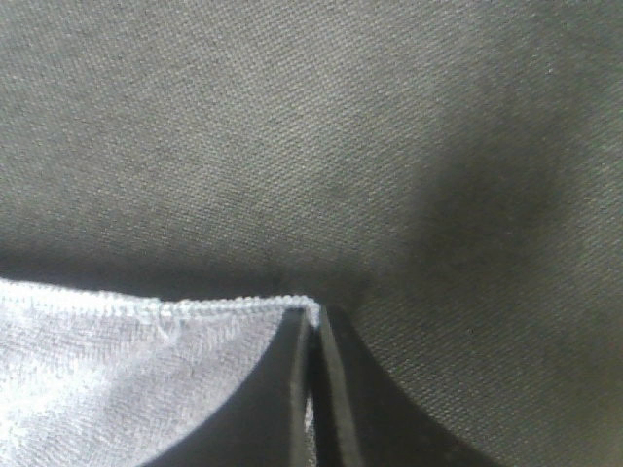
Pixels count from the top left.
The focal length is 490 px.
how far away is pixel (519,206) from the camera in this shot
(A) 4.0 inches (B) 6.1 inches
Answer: B
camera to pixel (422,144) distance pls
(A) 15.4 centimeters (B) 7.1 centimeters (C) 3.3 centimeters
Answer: A
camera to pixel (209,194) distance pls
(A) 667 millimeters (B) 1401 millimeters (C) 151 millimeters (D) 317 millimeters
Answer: C
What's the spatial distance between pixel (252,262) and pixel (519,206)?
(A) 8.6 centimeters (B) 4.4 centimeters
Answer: A
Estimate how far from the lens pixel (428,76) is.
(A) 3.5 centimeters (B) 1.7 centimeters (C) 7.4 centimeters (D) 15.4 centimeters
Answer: D
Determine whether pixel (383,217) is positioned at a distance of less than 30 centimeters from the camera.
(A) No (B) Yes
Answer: B
